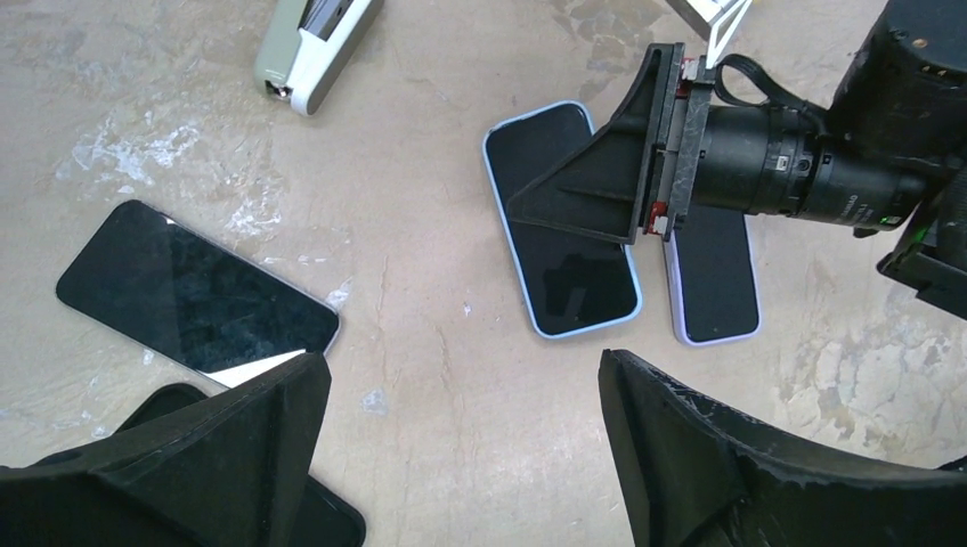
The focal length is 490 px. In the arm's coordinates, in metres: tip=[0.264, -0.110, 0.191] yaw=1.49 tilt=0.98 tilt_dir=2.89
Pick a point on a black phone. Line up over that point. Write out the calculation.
Black phone: pixel (152, 279)
Going straight down, the gripper lands at: (410, 350)
Gap right in the picture ≈ -0.151 m
Gap up in the picture ≈ 0.040 m
Picture right, in the arm's axes = (cos(yaw), sin(yaw)) = (cos(1.49), sin(1.49)) = (0.081, 0.997)
Picture up, in the arm's axes = (-sin(yaw), cos(yaw)) = (-0.997, 0.081)
Move = gap right × picture right + gap up × picture up = -0.151 × (0.081, 0.997) + 0.040 × (-0.997, 0.081) = (-0.052, -0.147) m
Goal = tip + move = (0.264, -0.110) + (-0.052, -0.147) = (0.212, -0.257) m
Distance to move = √((-0.052)² + (-0.147)²) = 0.156 m
Lined up before moving (within 0.02 m)? 0.156 ≥ 0.02, so no
